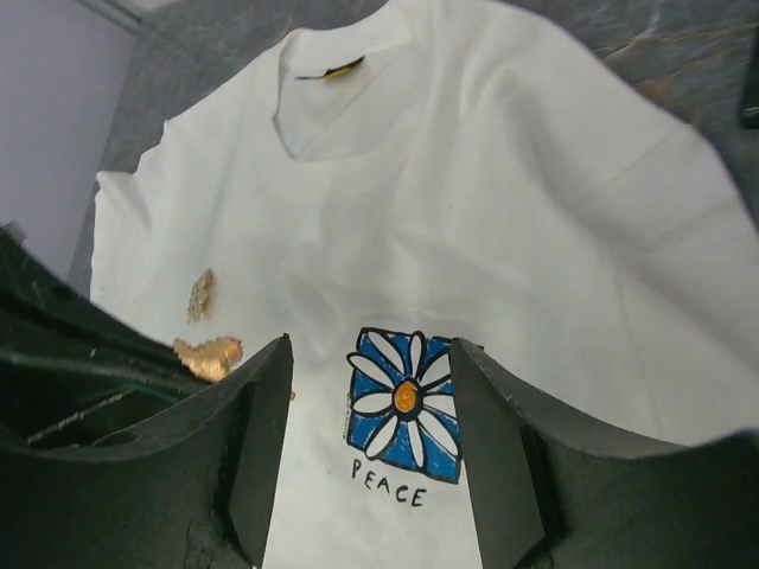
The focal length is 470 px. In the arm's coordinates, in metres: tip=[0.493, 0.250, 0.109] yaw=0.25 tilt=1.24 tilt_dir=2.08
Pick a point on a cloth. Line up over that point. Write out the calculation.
Cloth: at (476, 186)
Where the gripper would land: (482, 371)
Gap right in the image ~ 0.007 m
Gap up in the image ~ 0.089 m
Image right, in the arm's axes = (cos(yaw), sin(yaw)) = (cos(0.25), sin(0.25)) = (0.969, 0.247)
Image up, in the arm's axes = (-sin(yaw), cos(yaw)) = (-0.247, 0.969)
Move = gap right * image right + gap up * image up = 0.007 * (0.969, 0.247) + 0.089 * (-0.247, 0.969) = (-0.015, 0.088) m
New position = tip + move = (0.493, 0.250) + (-0.015, 0.088) = (0.478, 0.338) m
Distance to move = sqrt((-0.015)**2 + 0.088**2) = 0.089 m
Already lined up (within 0.02 m)? 0.089 >= 0.02, so no
